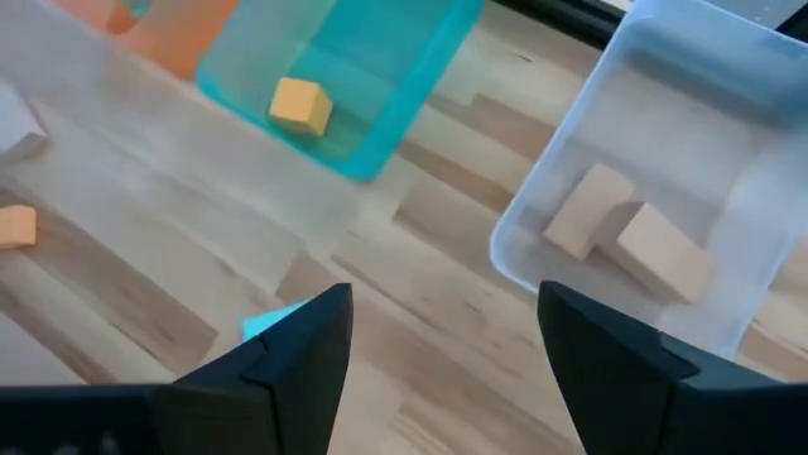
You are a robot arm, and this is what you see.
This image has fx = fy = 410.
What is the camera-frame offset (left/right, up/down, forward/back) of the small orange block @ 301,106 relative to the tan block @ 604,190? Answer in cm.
left 20.4 / up 6.0 / forward 1.9
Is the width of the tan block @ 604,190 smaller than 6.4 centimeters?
yes
